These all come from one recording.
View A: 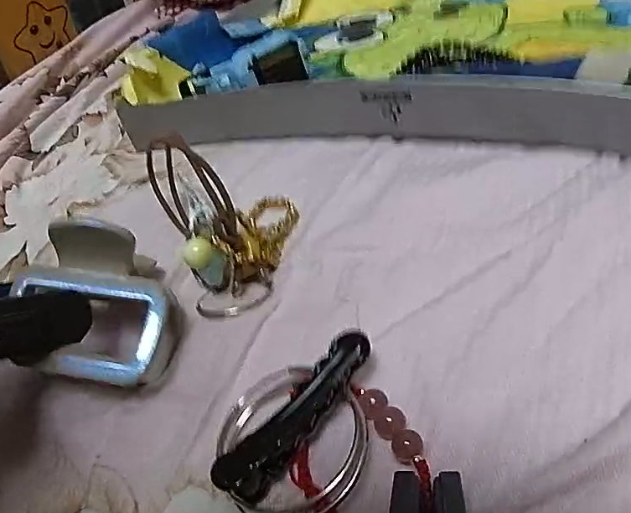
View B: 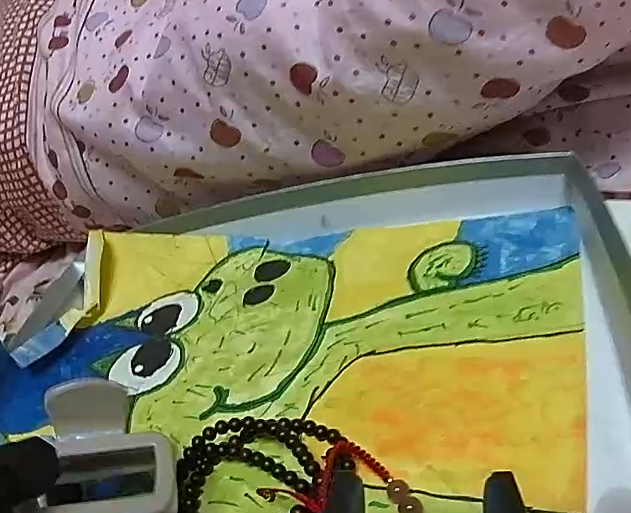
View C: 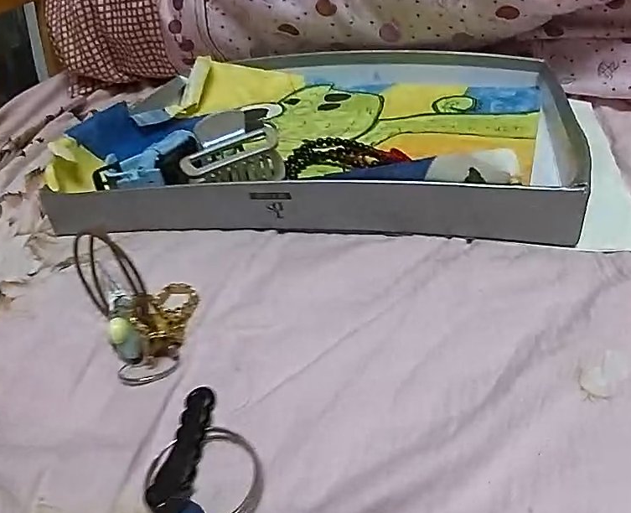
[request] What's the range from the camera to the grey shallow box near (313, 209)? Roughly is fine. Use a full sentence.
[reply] The distance from the camera to the grey shallow box near (313, 209) is 27 centimeters.
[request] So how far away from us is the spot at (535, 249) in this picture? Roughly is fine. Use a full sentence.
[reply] The distance between the camera and the spot at (535, 249) comes out to 24 centimeters.
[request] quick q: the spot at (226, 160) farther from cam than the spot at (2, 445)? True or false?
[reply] true
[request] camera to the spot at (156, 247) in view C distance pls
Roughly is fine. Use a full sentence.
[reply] From where the picture was taken, the spot at (156, 247) in view C is about 29 centimeters away.
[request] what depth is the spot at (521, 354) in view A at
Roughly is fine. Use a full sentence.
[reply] The z-distance from the camera to the spot at (521, 354) in view A is 13 centimeters.
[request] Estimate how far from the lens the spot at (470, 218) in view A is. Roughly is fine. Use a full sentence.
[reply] Relative to the camera, the spot at (470, 218) in view A sits at a depth of 18 centimeters.
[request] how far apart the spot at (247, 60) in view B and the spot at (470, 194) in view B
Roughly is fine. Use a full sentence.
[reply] The spot at (247, 60) in view B and the spot at (470, 194) in view B sit about 15 centimeters from each other.
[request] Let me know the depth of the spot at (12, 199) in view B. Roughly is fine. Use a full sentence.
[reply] The camera sees the spot at (12, 199) in view B at a depth of 43 centimeters.
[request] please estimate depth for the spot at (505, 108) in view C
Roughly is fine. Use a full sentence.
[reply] In camera coordinates, the spot at (505, 108) in view C has a depth of 39 centimeters.
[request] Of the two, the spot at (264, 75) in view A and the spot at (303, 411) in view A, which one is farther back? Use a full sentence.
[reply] Between the spot at (303, 411) in view A and the spot at (264, 75) in view A, the one that lies farther from the camera is the spot at (264, 75) in view A.
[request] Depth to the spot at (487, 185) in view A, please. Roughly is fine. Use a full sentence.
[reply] From where the picture was taken, the spot at (487, 185) in view A is about 19 centimeters away.
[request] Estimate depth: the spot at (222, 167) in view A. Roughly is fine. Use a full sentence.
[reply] The camera sees the spot at (222, 167) in view A at a depth of 26 centimeters.
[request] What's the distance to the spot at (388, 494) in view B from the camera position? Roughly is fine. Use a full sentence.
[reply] From the lens, the spot at (388, 494) in view B is about 16 centimeters away.
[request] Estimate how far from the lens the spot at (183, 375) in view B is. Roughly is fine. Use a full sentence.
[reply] The spot at (183, 375) in view B is at a depth of 26 centimeters.
